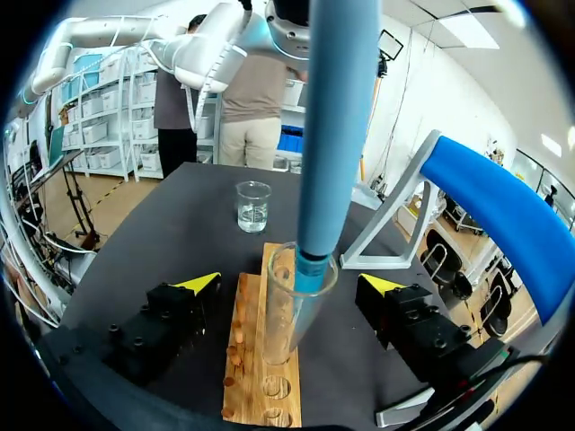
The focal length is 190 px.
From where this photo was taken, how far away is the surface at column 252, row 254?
32.0 cm

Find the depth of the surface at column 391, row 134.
208.6 cm

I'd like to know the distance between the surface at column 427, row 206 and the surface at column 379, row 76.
179.9 cm

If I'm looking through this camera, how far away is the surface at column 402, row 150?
224.1 cm

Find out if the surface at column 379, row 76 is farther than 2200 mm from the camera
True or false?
false

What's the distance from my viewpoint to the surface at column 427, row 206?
25.6 cm

